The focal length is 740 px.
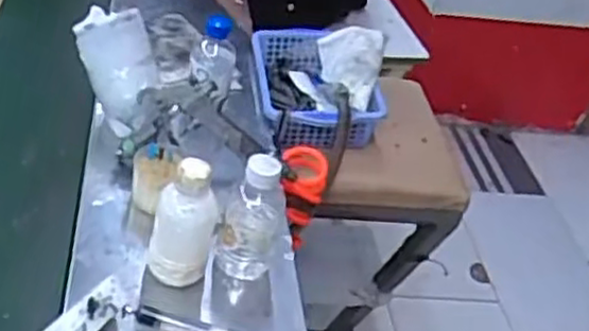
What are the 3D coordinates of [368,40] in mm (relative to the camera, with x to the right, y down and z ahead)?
(111, -189, 1124)

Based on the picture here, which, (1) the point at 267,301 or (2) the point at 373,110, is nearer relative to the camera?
(1) the point at 267,301

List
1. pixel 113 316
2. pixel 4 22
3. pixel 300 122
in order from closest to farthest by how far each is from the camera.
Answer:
1. pixel 113 316
2. pixel 300 122
3. pixel 4 22

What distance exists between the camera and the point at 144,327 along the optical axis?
26.81 inches

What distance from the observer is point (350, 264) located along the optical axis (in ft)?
4.494

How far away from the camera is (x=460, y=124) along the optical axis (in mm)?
2556

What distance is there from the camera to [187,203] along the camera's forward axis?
67.8cm

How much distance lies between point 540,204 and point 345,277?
1.247 m

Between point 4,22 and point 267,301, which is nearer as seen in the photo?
point 267,301

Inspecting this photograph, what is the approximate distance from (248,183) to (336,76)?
1.417 ft

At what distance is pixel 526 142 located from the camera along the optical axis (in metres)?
2.599

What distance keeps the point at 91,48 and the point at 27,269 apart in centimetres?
27.6

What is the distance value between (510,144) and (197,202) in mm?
2012

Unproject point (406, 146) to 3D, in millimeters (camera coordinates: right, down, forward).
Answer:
(159, -28, 1080)

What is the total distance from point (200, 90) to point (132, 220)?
16.7 cm

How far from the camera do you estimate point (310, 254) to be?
4.545ft

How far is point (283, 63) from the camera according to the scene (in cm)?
114.7

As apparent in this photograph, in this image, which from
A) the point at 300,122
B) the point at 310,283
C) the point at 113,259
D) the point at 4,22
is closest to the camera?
the point at 113,259

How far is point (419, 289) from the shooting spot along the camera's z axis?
6.243 feet

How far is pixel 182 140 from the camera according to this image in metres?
0.870

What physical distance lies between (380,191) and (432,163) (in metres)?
0.106

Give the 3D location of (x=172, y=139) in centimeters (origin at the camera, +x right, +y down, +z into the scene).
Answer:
(-14.4, -3.1, 86.6)

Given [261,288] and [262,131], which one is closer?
[261,288]
